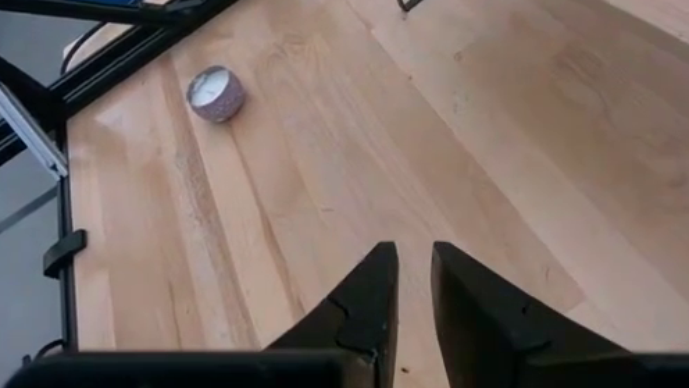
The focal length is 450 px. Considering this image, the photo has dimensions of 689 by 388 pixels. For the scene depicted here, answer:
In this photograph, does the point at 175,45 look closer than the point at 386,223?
No

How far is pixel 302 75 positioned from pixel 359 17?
96 mm

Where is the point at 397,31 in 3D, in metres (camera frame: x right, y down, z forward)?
(0.058, -0.175, 0.475)

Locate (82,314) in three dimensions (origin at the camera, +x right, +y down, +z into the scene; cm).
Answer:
(-27.0, 12.4, 47.8)

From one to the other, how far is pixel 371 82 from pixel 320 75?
0.218ft

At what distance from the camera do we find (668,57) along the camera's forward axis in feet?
1.12

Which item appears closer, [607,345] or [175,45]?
[607,345]

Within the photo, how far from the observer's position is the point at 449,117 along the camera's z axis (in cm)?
40.1

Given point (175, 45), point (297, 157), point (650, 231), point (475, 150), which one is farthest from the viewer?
point (175, 45)

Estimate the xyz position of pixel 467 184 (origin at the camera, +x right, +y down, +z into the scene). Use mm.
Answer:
(101, -8, 365)

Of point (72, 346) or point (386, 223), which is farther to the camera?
point (72, 346)

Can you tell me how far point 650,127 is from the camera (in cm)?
32.3

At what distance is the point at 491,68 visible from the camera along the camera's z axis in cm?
40.6

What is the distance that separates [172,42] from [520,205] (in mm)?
530

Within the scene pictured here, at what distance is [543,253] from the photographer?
0.32 meters

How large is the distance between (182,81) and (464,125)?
38.8 cm

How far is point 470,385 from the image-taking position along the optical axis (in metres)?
0.08

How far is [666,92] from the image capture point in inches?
12.98

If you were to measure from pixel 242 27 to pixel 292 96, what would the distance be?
170 mm

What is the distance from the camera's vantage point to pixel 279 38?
1.810ft

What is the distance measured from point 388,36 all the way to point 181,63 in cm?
30.2

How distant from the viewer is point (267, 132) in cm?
48.6

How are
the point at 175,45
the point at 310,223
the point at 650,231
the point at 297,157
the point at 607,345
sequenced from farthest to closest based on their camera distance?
the point at 175,45 → the point at 297,157 → the point at 310,223 → the point at 650,231 → the point at 607,345
